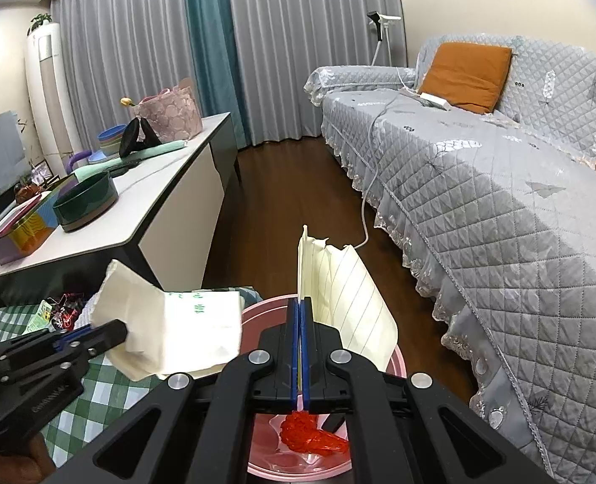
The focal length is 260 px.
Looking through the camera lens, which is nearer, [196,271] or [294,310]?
[294,310]

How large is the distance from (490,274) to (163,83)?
2306 mm

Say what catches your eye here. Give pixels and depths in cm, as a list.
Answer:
- pink bin (397, 359): 26.4 cm

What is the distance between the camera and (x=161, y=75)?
1.547 m

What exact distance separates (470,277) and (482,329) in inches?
3.91

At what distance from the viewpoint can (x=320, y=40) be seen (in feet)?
5.171

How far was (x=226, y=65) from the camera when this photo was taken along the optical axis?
1.561 meters

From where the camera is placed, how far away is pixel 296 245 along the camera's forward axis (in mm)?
928

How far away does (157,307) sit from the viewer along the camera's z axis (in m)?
0.199

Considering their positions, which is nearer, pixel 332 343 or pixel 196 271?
pixel 332 343

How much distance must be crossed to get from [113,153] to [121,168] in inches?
6.58

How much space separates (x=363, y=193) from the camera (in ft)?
3.034

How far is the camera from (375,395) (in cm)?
6.1

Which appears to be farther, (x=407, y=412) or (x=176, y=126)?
(x=176, y=126)

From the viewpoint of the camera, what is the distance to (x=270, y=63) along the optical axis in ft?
5.453

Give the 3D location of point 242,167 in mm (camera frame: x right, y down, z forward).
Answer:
(-373, -501, 1668)

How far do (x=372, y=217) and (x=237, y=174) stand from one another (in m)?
0.882

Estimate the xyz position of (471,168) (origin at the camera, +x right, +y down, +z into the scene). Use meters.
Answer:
(0.297, -0.127, 0.358)
